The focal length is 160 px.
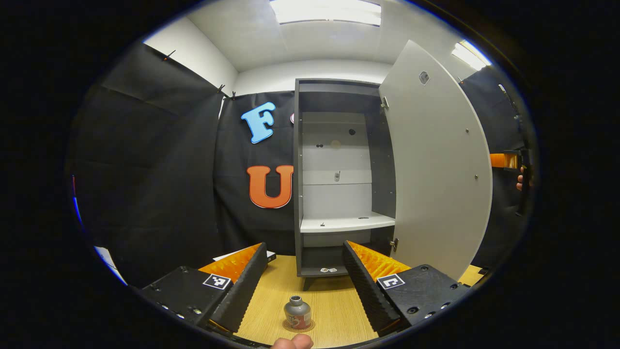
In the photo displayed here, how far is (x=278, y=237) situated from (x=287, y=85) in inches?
60.78

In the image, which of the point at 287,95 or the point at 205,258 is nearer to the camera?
the point at 205,258

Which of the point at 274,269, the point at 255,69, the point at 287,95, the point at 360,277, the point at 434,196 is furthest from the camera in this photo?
the point at 255,69

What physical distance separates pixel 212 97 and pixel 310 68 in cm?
110.4

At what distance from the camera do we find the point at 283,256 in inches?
31.59

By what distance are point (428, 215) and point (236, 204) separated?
37.81 inches

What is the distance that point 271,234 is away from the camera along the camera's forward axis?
33.73 inches

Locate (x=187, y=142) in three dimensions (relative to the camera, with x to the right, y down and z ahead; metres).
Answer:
(-0.729, -0.225, 0.701)

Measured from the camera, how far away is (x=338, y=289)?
44.3 cm

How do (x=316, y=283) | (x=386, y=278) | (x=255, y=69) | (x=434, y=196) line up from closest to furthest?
(x=386, y=278) < (x=434, y=196) < (x=316, y=283) < (x=255, y=69)

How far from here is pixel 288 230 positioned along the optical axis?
2.804ft

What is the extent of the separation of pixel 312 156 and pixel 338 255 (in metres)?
0.530

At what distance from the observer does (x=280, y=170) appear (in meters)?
0.919

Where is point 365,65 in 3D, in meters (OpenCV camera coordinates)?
(0.622, -1.356, 1.186)

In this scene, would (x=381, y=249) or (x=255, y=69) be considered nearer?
(x=381, y=249)

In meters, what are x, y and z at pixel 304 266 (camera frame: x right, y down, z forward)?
(-0.014, 0.385, 0.487)

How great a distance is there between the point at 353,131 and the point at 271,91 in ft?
2.612

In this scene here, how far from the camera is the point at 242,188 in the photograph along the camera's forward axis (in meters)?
0.897

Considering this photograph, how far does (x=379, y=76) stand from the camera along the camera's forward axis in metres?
1.172

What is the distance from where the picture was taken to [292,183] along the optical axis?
0.901 metres

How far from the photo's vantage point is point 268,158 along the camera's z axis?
3.096 feet

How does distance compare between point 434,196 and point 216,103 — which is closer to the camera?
point 434,196

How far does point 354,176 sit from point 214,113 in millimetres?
1065
